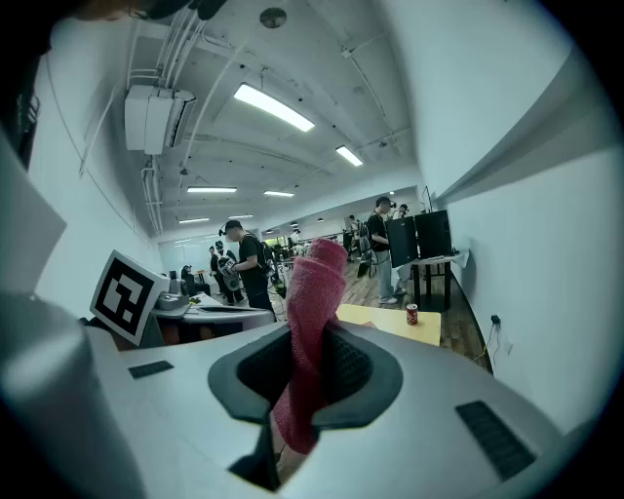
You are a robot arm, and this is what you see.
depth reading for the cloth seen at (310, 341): 0.09 m
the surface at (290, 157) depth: 3.64 m
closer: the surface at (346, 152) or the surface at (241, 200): the surface at (346, 152)
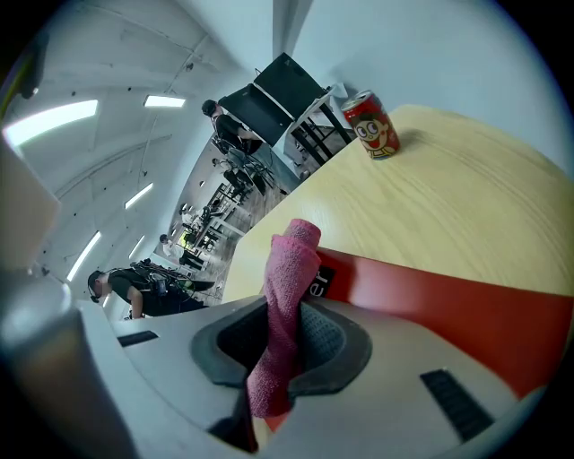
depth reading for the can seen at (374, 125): 0.13 m
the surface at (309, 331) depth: 0.08 m
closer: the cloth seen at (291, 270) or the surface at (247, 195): the cloth seen at (291, 270)
